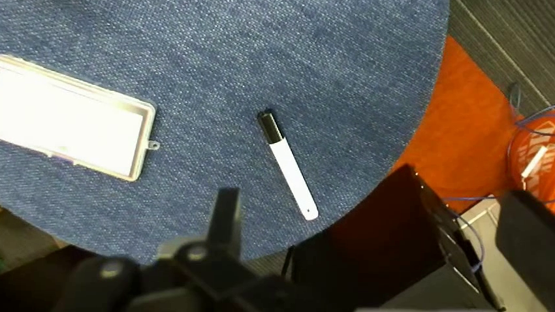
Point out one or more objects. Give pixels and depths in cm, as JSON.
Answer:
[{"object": "table", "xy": [205, 47], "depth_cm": 49.3}]

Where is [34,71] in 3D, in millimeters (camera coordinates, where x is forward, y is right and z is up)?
(501, -254, 89)

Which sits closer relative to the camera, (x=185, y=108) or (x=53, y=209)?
(x=185, y=108)

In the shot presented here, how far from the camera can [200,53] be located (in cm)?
49.6

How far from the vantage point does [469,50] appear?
115.4 centimetres

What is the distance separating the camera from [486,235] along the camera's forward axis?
47.68 inches

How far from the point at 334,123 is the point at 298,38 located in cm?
10.3

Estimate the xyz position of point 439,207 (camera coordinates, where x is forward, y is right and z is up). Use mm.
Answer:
(1260, 425, -136)

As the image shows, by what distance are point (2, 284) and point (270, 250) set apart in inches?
52.04

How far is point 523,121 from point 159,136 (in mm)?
1028

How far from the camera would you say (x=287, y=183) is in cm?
56.2

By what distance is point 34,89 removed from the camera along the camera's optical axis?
1.652 ft

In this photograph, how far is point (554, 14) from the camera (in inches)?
44.11

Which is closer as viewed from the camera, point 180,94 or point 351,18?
point 351,18

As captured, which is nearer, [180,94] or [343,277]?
[180,94]

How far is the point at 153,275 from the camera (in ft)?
0.375

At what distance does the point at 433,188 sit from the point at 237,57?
960 millimetres

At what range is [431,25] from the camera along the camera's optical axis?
0.471 meters
